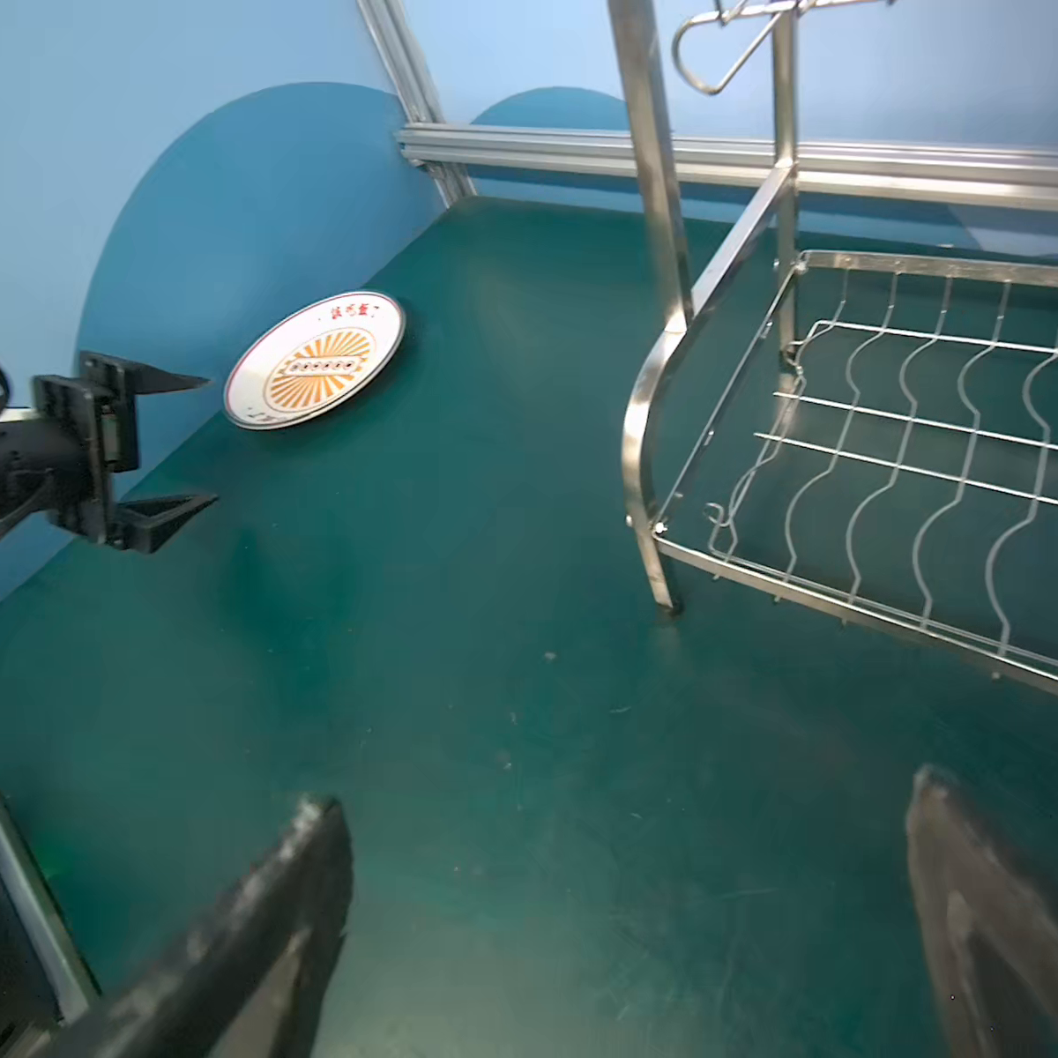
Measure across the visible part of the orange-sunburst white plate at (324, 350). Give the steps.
Real span ≈ 19.7 cm
Edge pixels: (229, 417), (397, 305)
Span in pixels = √((397 - 229)² + (417 - 305)²) = 202 px
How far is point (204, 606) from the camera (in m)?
0.467
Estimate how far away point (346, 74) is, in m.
0.689
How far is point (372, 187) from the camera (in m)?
0.745
